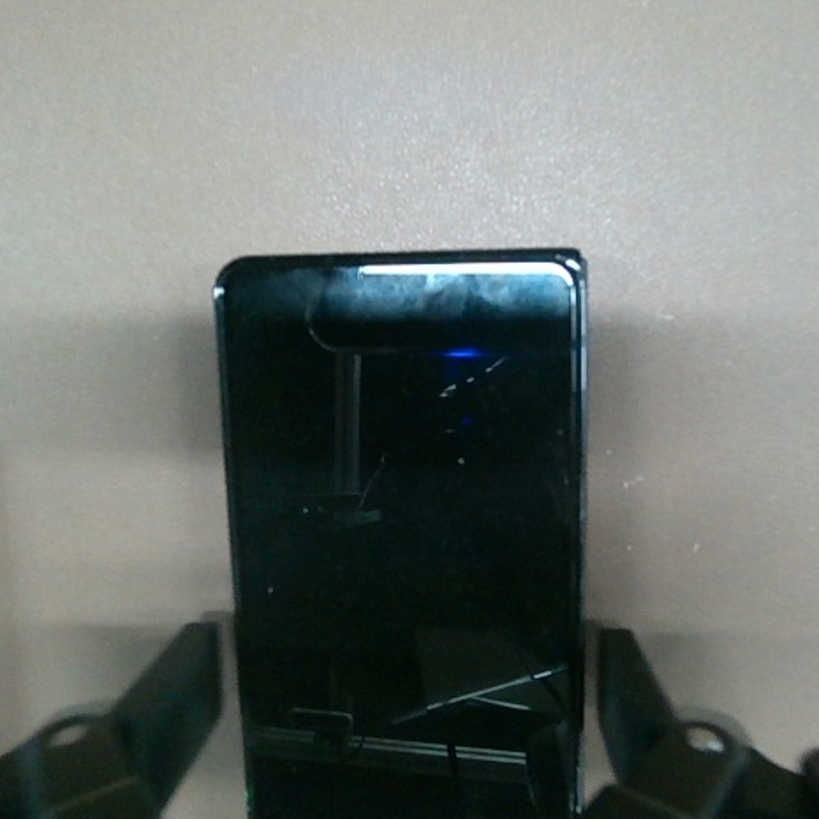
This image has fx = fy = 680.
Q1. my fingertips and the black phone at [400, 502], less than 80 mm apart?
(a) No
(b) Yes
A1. (b) Yes

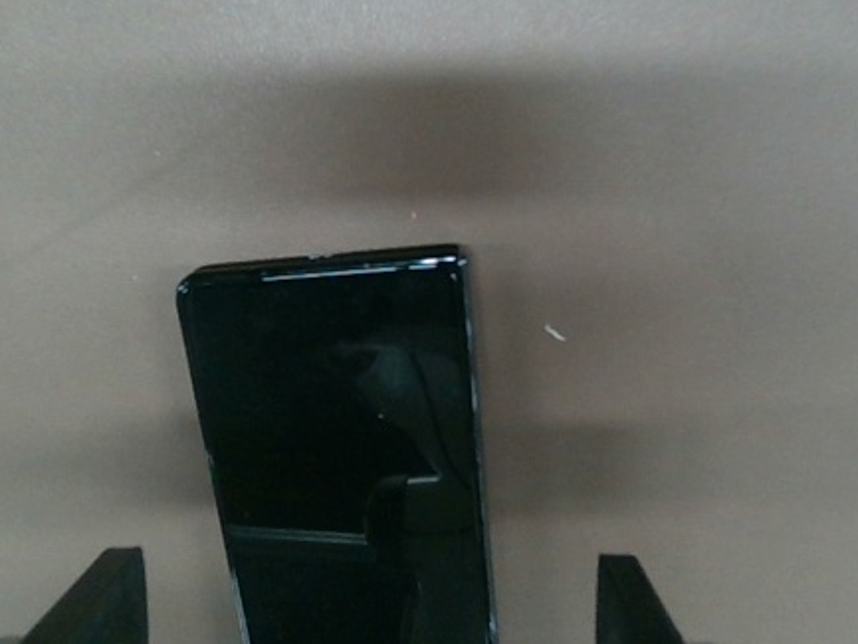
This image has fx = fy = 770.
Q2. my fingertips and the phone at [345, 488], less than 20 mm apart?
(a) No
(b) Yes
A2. (a) No

